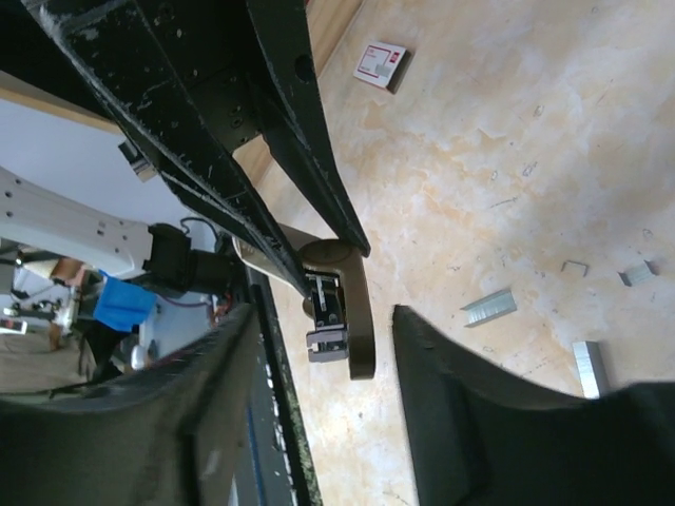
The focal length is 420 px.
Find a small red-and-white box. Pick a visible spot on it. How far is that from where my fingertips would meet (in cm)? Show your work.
Where the fingertips would meet: at (327, 312), depth ~ 14.9 cm
Small red-and-white box: at (383, 63), depth ~ 38.7 cm
Ahead = object depth - fingertip depth = 38.7 - 14.9 = 23.8 cm
Right of the fingertips ~ 4.7 cm
Down from the fingertips ~ -20.2 cm
Distance = sqrt(ahead**2 + right**2 + down**2) = sqrt(23.8**2 + 4.7**2 + (-20.2)**2) = 31.6 cm
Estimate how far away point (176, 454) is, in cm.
7.1
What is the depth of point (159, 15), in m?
0.120
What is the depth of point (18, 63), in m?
0.371
